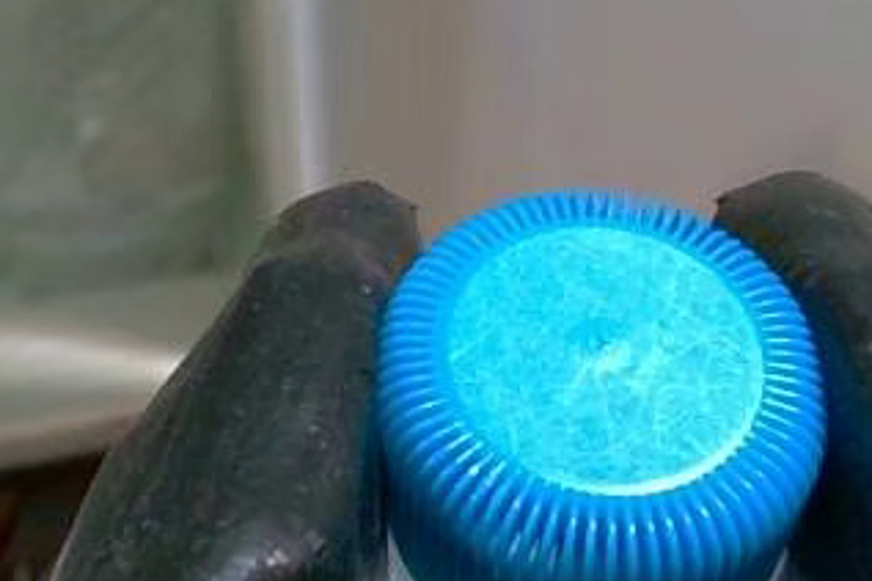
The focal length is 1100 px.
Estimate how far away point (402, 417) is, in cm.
7.0
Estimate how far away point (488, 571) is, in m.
0.07
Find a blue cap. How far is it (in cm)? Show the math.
Position in the image: (601, 406)
Opposite edges: (383, 436), (821, 436)
Span in pixels = 821 - 383 = 438 px
Physical span ≈ 2.8 cm
Depth = focal length × physical span / span in pixels = 1100 × 2.8 / 438 = 7.0 cm
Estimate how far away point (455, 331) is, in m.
0.07
